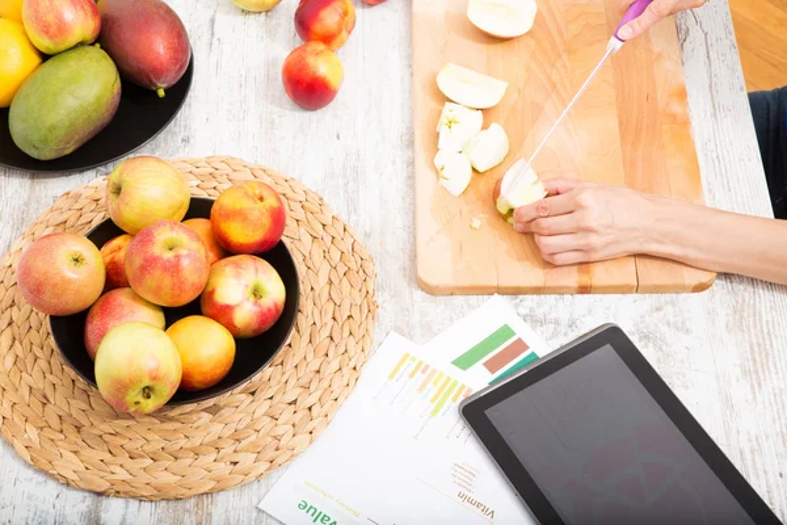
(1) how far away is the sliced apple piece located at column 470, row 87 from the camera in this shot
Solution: 1166 millimeters
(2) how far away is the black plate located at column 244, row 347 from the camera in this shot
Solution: 965 millimeters
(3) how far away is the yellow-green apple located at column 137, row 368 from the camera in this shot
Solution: 874 millimeters
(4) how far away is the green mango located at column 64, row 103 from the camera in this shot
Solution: 1030 millimeters
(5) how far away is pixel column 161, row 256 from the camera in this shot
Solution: 901 millimeters
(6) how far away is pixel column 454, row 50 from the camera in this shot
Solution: 1206 millimeters
